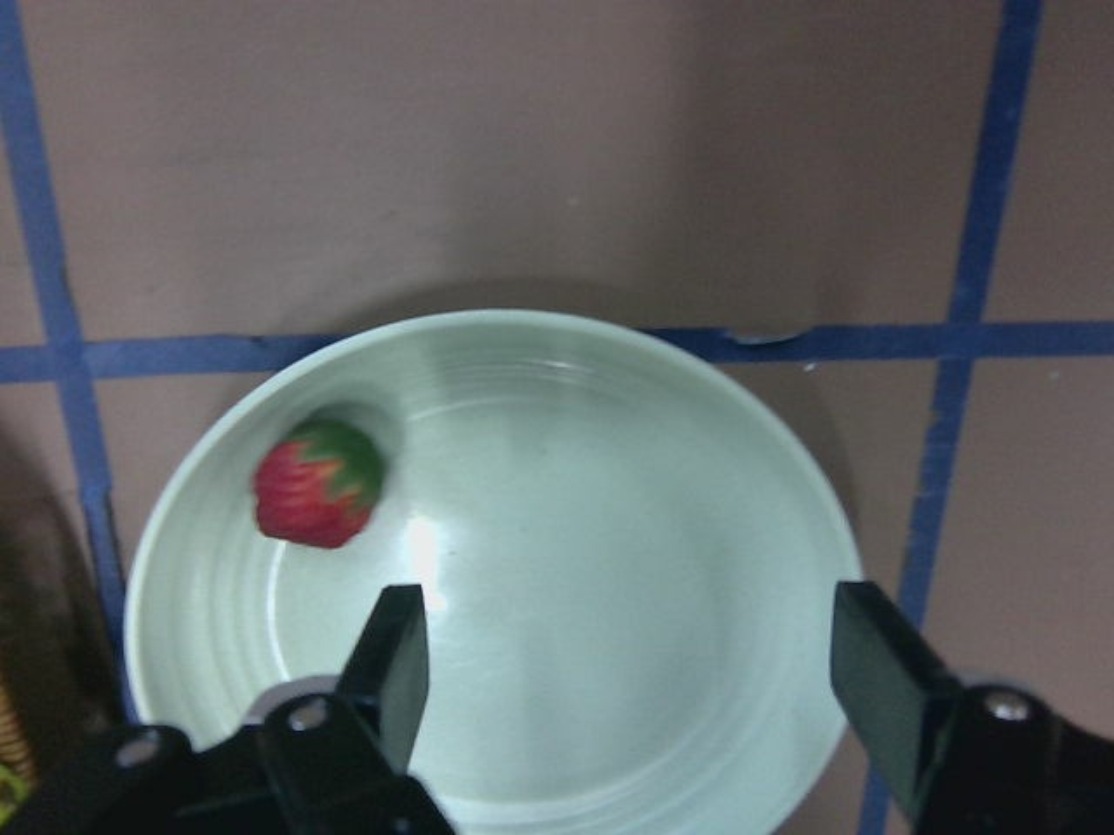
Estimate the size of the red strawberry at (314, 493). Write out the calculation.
Real size ≈ 3.2 cm
Edge pixels: (303, 544), (332, 420)
Size in pixels = sqrt((332 - 303)^2 + (544 - 420)^2) = 127 px
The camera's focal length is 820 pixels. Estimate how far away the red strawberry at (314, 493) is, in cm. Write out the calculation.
Distance = focal length * real size / size in pixels = 820 * 3.2 / 127 = 20.7 cm
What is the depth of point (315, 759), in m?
0.093
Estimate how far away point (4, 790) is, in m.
0.199
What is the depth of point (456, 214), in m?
0.203
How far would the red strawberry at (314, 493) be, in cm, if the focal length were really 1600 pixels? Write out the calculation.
Distance = focal length * real size / size in pixels = 1600 * 3.2 / 127 = 40.3 cm
